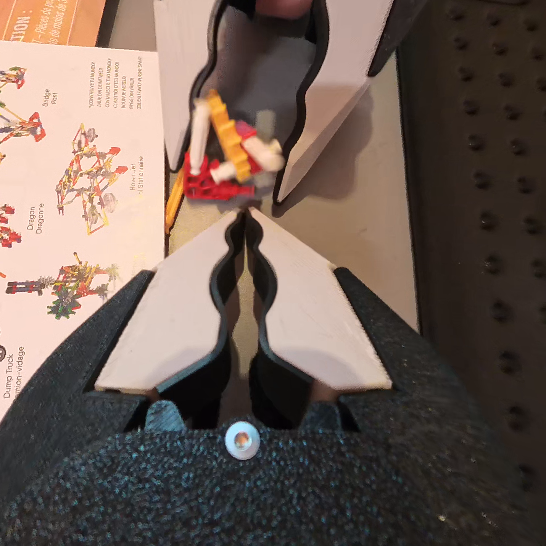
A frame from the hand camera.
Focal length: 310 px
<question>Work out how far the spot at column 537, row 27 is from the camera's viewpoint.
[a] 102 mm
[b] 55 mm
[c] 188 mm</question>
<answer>[c]</answer>
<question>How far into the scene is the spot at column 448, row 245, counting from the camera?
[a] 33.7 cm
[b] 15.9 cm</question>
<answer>[b]</answer>
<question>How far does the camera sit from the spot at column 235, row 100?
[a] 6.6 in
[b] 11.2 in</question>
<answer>[a]</answer>
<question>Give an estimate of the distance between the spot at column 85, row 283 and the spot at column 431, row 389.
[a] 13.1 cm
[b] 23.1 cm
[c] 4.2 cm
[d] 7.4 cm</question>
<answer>[a]</answer>
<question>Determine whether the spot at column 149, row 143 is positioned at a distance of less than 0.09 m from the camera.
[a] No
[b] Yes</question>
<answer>[a]</answer>
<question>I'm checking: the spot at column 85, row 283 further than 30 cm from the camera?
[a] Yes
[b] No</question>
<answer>[b]</answer>
